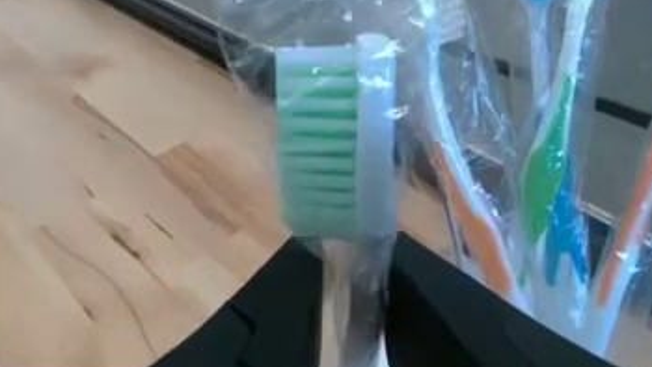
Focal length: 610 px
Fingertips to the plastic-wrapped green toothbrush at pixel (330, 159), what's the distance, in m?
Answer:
around 0.032 m
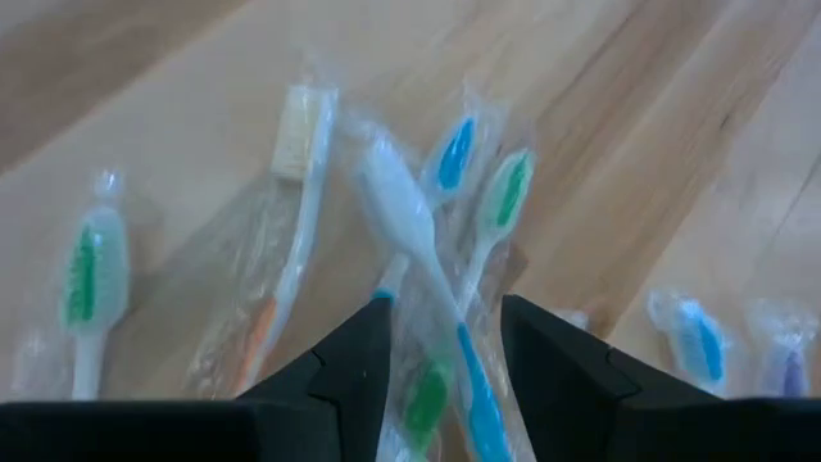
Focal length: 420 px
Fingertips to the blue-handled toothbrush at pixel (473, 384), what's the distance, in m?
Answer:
around 0.039 m
